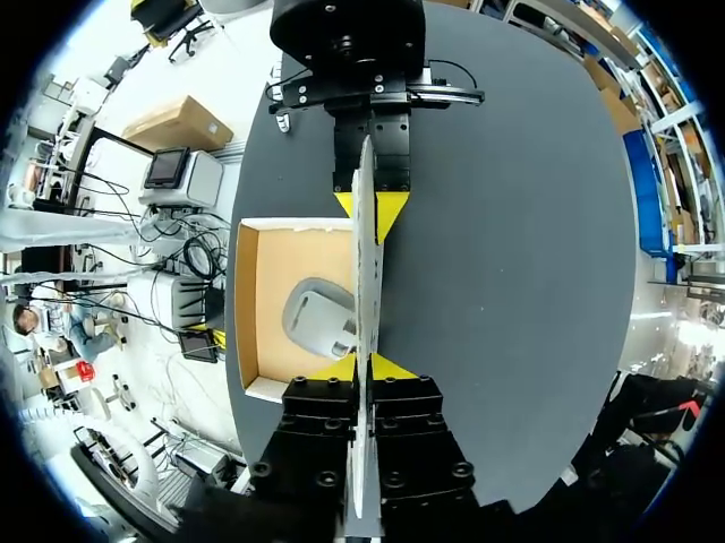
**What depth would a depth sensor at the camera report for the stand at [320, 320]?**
Approximately 245 millimeters.

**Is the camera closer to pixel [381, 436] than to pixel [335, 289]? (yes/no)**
yes

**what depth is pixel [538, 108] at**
Estimated at 235 millimeters.

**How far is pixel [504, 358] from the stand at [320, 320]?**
Close to 231 millimeters.

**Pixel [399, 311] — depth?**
The depth is 256 millimeters.

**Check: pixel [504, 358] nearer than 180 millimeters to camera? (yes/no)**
no

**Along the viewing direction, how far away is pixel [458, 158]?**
About 247 millimeters.

